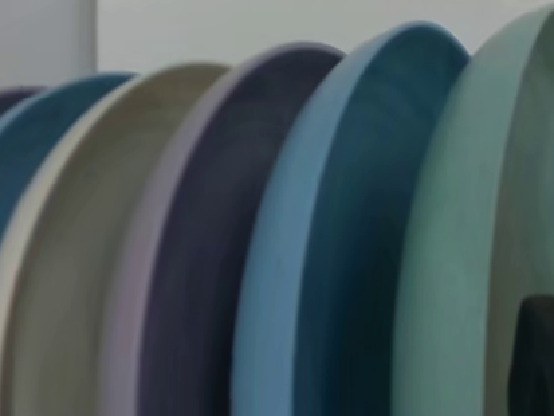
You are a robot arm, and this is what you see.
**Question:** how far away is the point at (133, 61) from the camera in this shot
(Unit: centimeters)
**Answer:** 42.9 cm

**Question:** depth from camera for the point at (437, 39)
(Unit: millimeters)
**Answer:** 227 mm

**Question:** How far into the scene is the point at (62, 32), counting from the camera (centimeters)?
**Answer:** 47.1 cm

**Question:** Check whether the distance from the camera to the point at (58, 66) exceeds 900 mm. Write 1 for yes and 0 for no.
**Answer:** 0

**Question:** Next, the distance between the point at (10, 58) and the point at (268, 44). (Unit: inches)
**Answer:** 6.3 in

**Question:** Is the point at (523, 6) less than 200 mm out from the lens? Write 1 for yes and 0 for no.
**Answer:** 0

